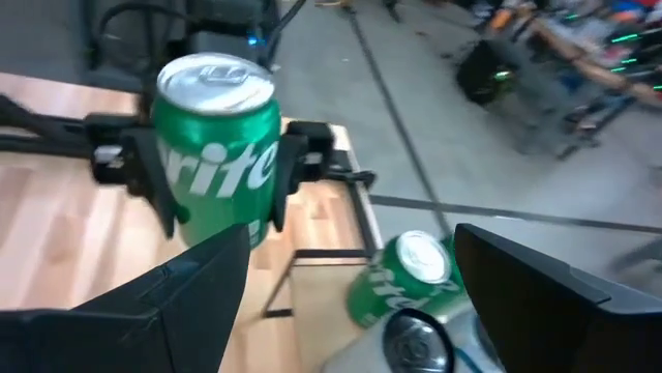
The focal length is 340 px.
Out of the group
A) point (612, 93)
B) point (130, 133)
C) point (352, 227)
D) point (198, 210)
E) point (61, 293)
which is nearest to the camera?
point (198, 210)

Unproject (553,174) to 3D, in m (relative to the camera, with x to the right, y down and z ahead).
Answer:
(1.991, -0.077, 2.943)

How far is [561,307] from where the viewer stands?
65 millimetres

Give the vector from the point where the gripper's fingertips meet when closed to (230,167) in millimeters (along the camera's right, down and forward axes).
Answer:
(-60, -26, 57)

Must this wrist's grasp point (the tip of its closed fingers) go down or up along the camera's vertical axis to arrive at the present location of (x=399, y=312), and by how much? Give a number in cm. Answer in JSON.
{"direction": "down", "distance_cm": 7.0}

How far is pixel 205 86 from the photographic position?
0.524 ft

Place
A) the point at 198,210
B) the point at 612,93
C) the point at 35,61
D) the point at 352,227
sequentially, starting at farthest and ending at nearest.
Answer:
1. the point at 612,93
2. the point at 35,61
3. the point at 352,227
4. the point at 198,210

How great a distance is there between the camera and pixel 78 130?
1.839ft

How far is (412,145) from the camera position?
2.464m

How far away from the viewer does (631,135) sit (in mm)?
4174

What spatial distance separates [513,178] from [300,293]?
273.5 centimetres

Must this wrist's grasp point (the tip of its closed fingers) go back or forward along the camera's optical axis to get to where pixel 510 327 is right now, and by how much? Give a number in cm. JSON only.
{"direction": "back", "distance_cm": 2.9}

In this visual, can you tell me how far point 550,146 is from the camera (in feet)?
10.749

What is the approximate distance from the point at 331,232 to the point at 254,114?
0.493 meters

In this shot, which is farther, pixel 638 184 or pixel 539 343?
pixel 638 184

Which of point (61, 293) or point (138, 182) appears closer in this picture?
point (138, 182)

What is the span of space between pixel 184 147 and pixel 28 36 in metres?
2.187

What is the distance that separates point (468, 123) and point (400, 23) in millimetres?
1874

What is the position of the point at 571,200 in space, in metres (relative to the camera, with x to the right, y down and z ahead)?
(2.007, 0.142, 2.749)

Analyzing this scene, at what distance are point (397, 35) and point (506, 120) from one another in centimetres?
152.6

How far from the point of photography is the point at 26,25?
170.5 cm

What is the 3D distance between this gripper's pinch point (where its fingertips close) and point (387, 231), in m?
1.779

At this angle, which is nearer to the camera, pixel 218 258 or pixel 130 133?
pixel 218 258

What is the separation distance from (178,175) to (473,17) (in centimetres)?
579.3

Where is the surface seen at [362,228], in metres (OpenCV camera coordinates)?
(0.066, 0.089, 0.665)

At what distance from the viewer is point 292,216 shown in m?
0.627

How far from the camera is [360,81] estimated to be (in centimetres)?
282.8
